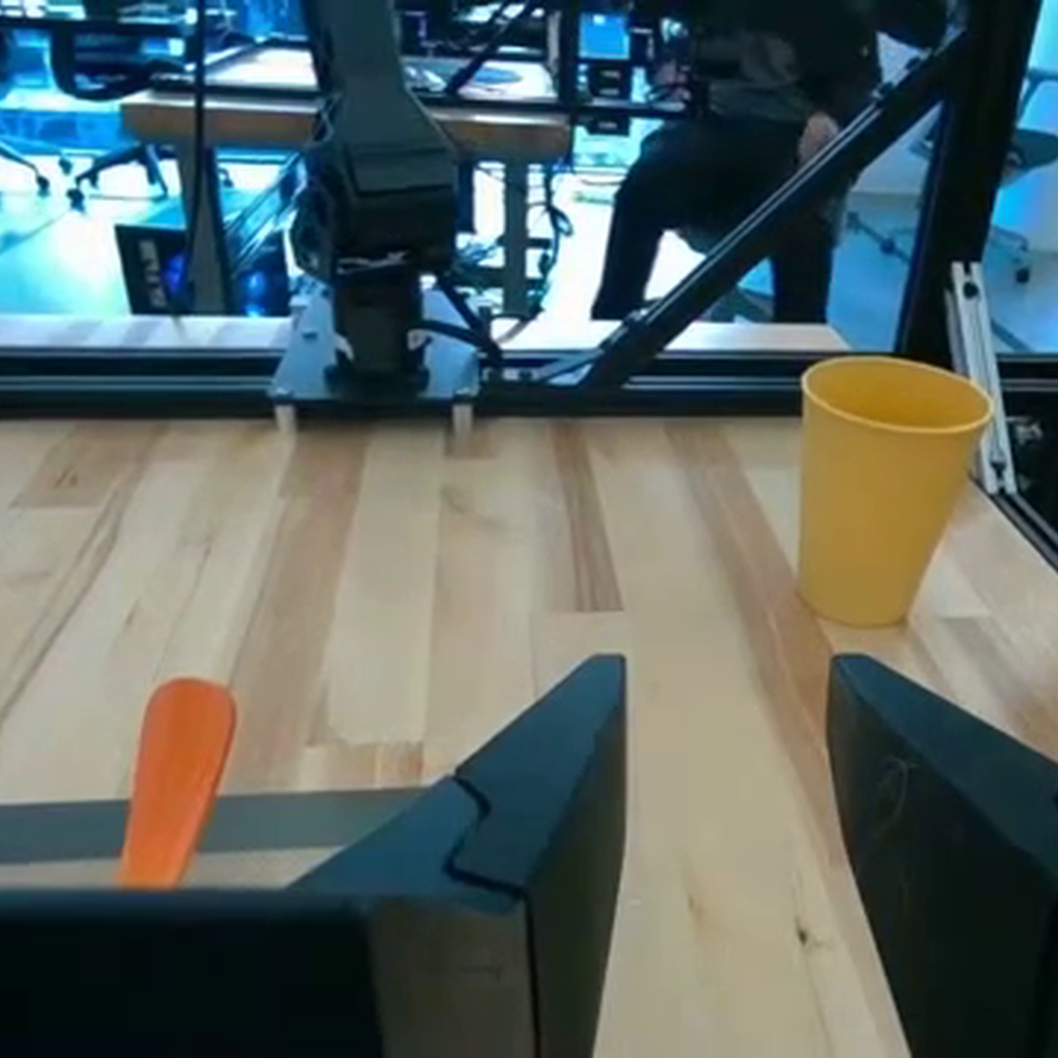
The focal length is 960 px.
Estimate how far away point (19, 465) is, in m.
0.521
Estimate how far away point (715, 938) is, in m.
0.297
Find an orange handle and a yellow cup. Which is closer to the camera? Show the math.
Orange handle: at (177, 771), depth ~ 20.3 cm
Yellow cup: at (891, 486), depth ~ 39.5 cm
Compare the depths: 20.3 < 39.5
Closer: orange handle
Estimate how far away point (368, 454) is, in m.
0.557
